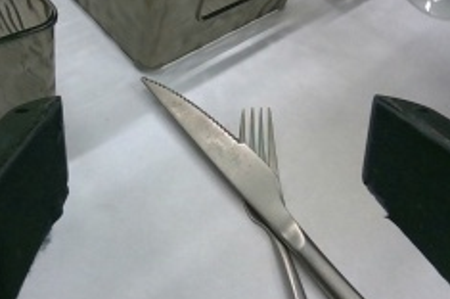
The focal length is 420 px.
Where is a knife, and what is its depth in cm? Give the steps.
Location: (244, 169)
Endpoints: (252, 206), (276, 185)
Apparent span = sqrt((276 - 252)**2 + (206 - 185)**2) = 32 px
Real span ~ 1.7 cm
Distance = focal length * real span / apparent span = 420 * 1.7 / 32 = 22.3 cm
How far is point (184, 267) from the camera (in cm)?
19.5
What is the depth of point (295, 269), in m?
0.20
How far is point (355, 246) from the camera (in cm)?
21.8
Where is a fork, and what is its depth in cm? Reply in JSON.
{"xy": [259, 140], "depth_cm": 24.9}
